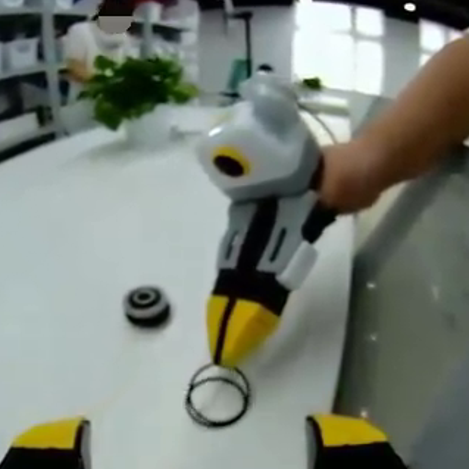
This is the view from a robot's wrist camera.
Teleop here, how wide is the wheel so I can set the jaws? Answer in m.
0.041 meters
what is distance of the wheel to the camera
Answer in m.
0.272 meters
